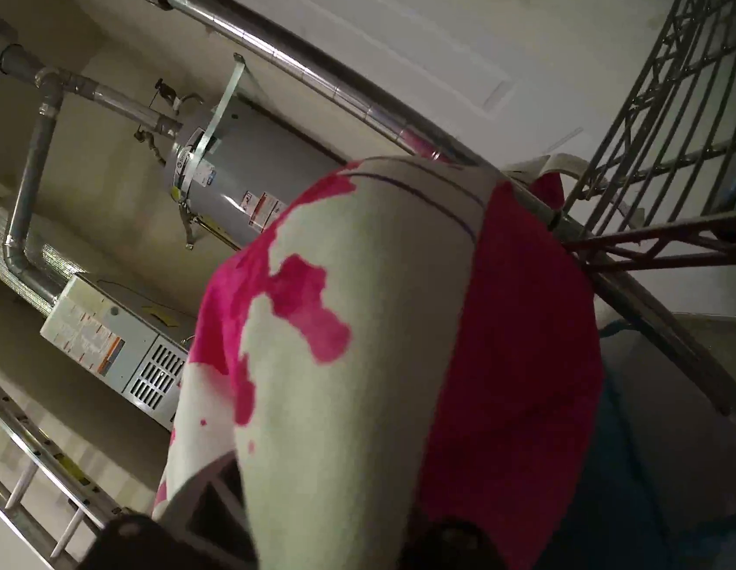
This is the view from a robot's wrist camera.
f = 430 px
Input: Nearer to camera: the spot at column 102, row 266, or the spot at column 245, row 63? Answer in a sentence.
Output: It's the spot at column 245, row 63.
Input: Find the distance between the spot at column 81, row 142 and the camera. Tell me briefly.
Output: Around 2.39m.
Input: Would the spot at column 78, row 206 be more than 4m from the camera in this shot?
Output: nope
Input: Compared with the spot at column 287, row 64, is the spot at column 653, row 362 farther from the camera?
Output: yep
Input: Quick one: depth of the spot at column 566, row 238? Answer in a sentence.
Output: I'd estimate 0.29m.
